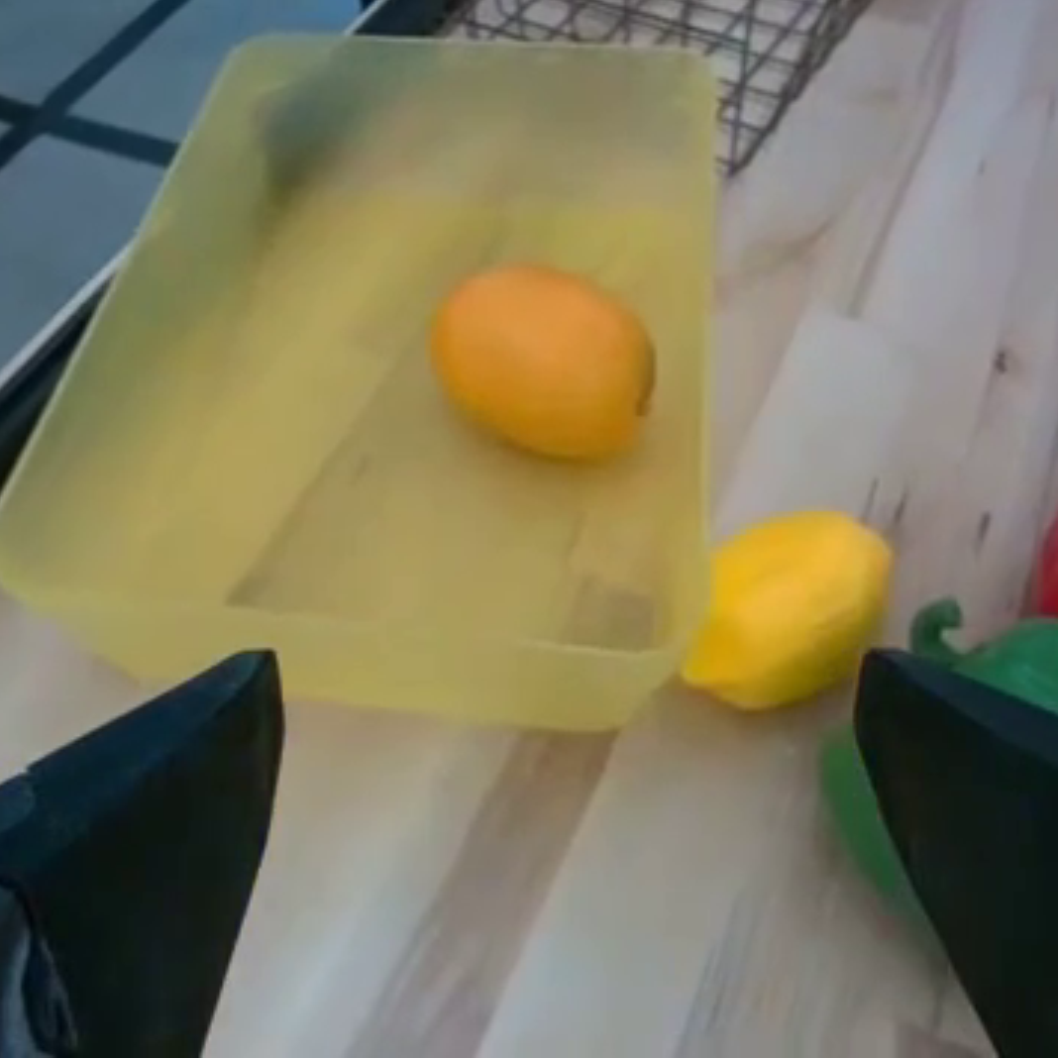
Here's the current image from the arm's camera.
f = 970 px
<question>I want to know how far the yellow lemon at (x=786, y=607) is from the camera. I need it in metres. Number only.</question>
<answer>0.254</answer>
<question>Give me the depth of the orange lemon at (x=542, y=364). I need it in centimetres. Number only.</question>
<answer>30.0</answer>
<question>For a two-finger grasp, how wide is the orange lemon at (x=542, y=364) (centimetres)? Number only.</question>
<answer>7.4</answer>
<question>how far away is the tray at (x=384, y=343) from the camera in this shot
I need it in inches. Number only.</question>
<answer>14.7</answer>
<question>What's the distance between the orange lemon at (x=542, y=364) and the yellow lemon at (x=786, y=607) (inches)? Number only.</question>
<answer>4.1</answer>
